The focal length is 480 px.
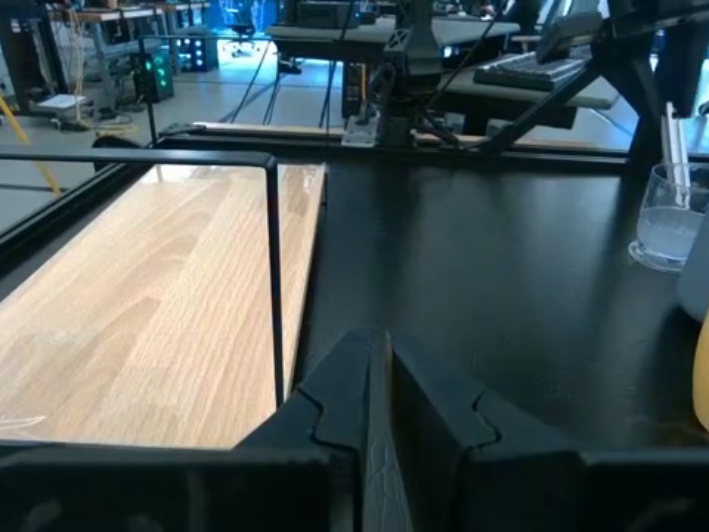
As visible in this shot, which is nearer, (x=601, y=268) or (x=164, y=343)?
(x=164, y=343)

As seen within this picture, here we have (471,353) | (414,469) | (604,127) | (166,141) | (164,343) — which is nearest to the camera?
(414,469)

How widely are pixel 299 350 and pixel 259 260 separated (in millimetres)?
82

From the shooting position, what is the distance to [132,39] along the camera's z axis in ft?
13.351

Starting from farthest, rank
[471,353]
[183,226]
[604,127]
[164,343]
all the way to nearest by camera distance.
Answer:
[604,127]
[183,226]
[471,353]
[164,343]

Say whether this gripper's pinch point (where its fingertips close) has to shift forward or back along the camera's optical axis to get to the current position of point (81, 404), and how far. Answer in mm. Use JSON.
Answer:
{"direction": "forward", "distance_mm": 125}

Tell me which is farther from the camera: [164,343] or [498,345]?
[498,345]

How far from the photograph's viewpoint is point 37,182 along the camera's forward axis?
108.00 inches

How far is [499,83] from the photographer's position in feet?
3.129

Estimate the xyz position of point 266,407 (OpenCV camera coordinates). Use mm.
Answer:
(-45, 72, 242)

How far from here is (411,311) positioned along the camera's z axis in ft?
1.241

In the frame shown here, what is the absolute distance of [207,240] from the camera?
1.295ft

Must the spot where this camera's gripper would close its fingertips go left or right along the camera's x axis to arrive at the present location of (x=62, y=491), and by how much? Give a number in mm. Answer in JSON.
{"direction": "left", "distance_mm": 27}

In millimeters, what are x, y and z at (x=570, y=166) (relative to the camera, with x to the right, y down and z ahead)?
(319, -147, 721)

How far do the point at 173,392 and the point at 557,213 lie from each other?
0.482m

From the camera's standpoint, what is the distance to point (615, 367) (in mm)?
330

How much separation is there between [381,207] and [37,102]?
4112 millimetres

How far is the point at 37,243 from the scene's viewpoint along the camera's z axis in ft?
1.538

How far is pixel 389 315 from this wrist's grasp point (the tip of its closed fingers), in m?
0.262

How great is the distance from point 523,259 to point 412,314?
0.157m

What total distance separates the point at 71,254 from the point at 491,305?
33.6 cm

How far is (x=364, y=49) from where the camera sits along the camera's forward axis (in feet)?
3.407

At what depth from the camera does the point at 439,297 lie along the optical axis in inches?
15.77

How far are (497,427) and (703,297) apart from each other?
0.390m

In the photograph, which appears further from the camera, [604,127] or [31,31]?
[31,31]

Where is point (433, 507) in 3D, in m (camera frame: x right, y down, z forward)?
(0.012, 0.037, 0.072)

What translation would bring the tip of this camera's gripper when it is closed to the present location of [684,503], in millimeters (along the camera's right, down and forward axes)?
(20, -2, -73)
